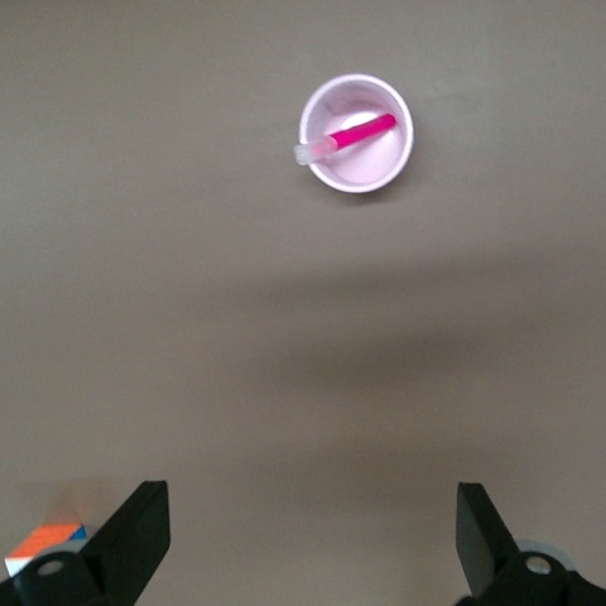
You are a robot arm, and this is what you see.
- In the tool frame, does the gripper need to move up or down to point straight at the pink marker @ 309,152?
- up
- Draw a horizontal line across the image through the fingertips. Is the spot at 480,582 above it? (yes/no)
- no
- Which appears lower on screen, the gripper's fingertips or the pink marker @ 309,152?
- the gripper's fingertips
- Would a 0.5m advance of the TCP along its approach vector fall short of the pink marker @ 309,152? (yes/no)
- no
